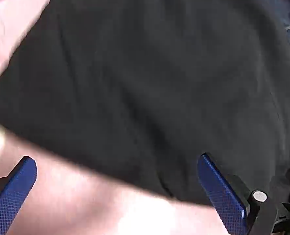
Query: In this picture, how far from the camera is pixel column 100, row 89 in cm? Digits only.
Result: 17.2
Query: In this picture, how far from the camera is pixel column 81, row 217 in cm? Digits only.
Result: 15.7
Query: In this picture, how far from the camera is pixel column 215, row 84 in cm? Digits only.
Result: 21.8
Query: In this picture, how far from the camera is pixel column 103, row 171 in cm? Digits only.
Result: 16.8
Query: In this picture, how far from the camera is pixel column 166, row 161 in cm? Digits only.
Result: 19.1
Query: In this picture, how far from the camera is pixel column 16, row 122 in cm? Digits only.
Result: 14.2
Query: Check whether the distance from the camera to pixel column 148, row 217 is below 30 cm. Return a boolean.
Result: true
